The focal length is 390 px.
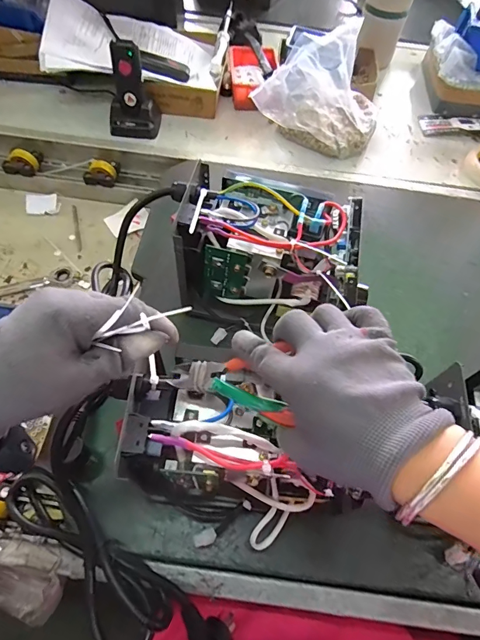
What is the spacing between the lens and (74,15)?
738mm

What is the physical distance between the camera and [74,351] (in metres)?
0.23

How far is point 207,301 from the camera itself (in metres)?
0.51

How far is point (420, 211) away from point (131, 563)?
65.7cm

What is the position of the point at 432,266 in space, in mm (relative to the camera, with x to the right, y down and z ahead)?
(299, -83, 609)

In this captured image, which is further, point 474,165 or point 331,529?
point 474,165

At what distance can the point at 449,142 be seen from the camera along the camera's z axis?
2.471ft

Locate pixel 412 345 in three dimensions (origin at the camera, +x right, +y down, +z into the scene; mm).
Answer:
(237, 35, 538)

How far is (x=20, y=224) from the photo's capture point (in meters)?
0.67

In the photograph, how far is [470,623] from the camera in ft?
1.26

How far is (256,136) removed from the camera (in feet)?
2.46

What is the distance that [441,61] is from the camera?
2.580ft

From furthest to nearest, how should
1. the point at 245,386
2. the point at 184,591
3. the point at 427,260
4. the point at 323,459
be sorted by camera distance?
the point at 427,260
the point at 184,591
the point at 245,386
the point at 323,459

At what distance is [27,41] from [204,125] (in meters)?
0.35

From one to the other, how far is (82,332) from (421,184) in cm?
67.8

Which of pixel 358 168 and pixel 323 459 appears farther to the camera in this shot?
pixel 358 168

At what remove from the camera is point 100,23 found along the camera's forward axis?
0.78 meters

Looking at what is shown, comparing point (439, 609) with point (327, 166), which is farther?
point (327, 166)

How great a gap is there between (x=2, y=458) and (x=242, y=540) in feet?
0.83

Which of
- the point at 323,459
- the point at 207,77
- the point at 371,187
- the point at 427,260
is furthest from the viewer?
the point at 207,77

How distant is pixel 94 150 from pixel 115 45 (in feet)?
0.57

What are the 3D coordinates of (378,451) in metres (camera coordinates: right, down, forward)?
(0.074, 0.069, 0.208)

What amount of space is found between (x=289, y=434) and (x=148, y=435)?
110 millimetres
